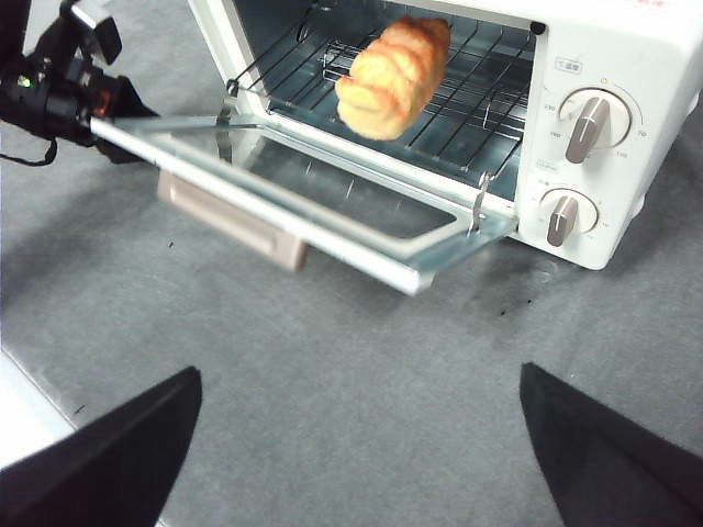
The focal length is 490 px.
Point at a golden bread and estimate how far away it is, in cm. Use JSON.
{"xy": [393, 75], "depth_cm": 35.8}
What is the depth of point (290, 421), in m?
0.35
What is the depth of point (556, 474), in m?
0.10
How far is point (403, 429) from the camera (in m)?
0.34
